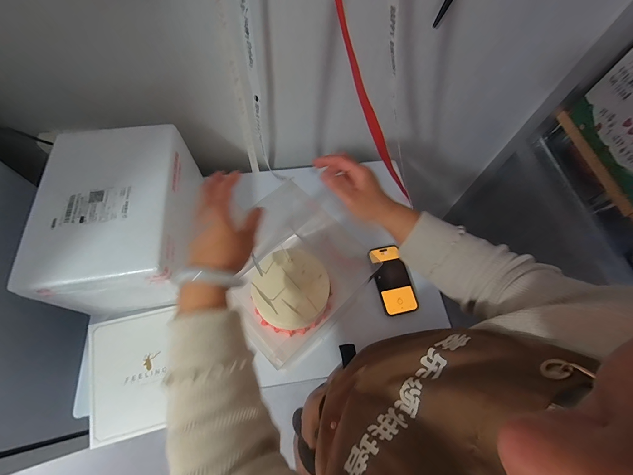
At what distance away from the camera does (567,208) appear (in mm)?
730

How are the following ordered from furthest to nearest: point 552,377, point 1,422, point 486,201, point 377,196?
point 486,201 → point 1,422 → point 377,196 → point 552,377

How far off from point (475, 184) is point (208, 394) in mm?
1144

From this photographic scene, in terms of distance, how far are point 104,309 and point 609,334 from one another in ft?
2.46

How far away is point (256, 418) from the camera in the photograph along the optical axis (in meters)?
0.30

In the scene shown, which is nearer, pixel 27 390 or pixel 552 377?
pixel 552 377

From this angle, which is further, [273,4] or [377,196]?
[273,4]

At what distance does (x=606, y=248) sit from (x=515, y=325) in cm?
62.5

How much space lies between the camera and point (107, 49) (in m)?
0.67

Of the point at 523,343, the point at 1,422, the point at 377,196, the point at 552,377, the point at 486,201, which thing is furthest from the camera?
the point at 486,201

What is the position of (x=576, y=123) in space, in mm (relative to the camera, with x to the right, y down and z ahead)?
(618, -271, 681)

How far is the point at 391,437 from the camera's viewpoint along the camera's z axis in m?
0.28

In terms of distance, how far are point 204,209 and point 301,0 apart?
1.461ft

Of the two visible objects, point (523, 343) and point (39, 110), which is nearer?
point (523, 343)

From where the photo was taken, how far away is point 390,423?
0.29m

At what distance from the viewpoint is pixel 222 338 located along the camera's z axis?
29.2cm

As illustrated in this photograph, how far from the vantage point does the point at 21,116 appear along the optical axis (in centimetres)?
63.4

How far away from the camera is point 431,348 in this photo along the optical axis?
336mm

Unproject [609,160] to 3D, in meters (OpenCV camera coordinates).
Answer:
(0.637, -0.168, 0.624)

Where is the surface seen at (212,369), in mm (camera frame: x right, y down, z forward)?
(-101, 129, 279)

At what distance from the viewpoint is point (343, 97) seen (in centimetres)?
68.1

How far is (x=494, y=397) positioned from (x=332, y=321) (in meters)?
0.39

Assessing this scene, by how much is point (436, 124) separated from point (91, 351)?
3.138ft
